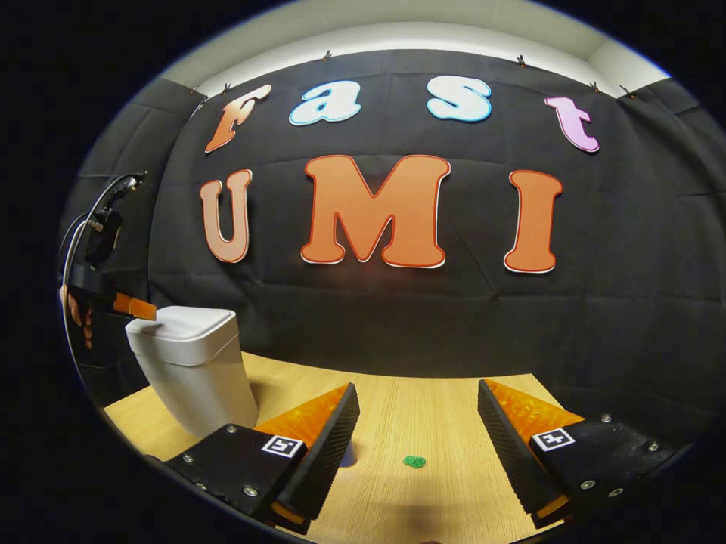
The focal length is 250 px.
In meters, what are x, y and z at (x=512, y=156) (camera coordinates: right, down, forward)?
(0.337, -0.323, 0.432)

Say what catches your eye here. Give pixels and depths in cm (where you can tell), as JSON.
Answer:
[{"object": "paper", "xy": [415, 460], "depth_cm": 29.7}, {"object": "can", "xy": [349, 453]}, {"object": "wooden table", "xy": [408, 407], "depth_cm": 47.6}, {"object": "white garbage bin", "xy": [190, 370]}]

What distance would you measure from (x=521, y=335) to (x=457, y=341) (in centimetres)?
17.8

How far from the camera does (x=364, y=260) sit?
55.8 cm

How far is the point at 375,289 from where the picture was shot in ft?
1.868

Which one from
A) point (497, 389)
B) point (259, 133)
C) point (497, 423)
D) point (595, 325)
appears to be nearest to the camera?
point (497, 423)

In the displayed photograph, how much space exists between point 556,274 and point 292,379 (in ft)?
2.542

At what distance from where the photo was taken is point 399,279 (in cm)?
55.0

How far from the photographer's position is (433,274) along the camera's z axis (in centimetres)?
52.8

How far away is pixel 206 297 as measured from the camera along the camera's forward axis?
0.705m

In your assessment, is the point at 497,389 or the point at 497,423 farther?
the point at 497,389

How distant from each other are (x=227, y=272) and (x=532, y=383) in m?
0.975

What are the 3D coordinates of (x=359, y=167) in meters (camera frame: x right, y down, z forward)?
(-0.018, -0.282, 0.528)

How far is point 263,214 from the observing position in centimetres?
61.2

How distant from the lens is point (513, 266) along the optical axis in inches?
18.80

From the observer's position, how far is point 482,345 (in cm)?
54.1

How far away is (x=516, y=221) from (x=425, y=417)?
55.4cm

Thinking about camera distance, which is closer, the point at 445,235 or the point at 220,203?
the point at 445,235
